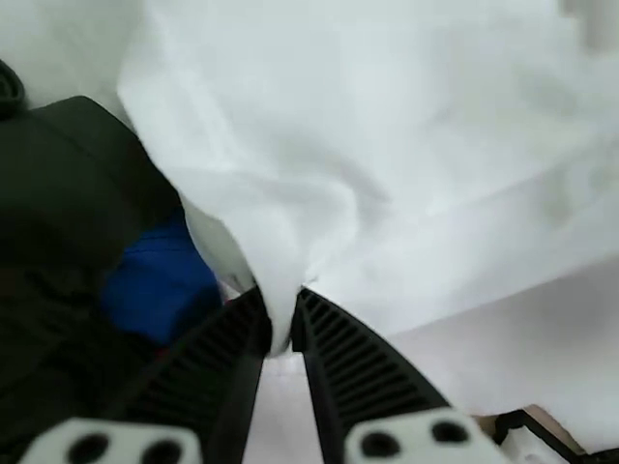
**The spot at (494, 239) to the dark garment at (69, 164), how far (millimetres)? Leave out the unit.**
174

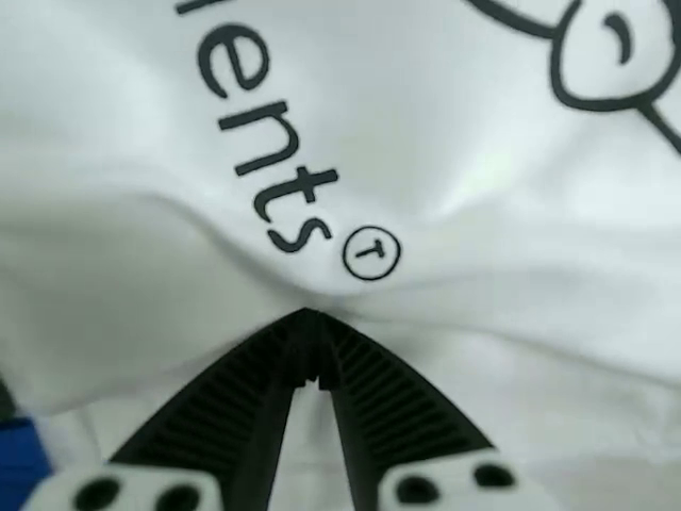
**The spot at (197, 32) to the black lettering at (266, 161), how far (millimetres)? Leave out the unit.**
28

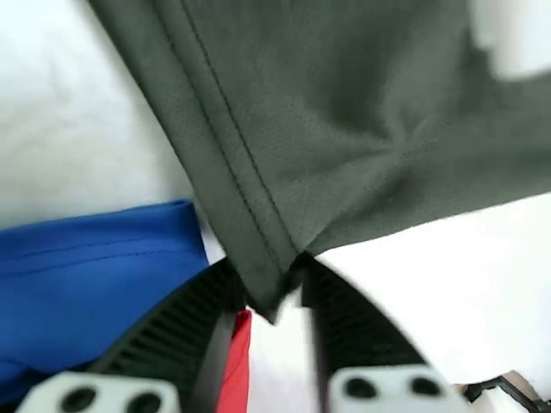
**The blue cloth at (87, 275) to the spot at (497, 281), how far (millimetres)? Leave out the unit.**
179

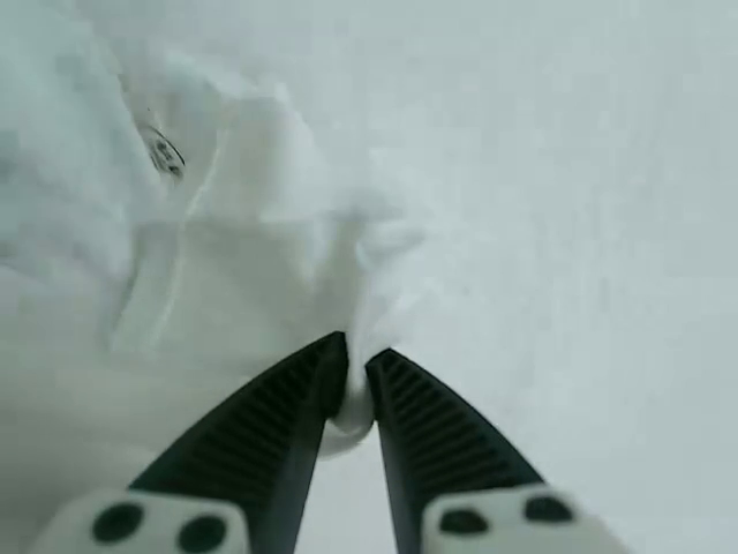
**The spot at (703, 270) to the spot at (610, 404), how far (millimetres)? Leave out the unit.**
71

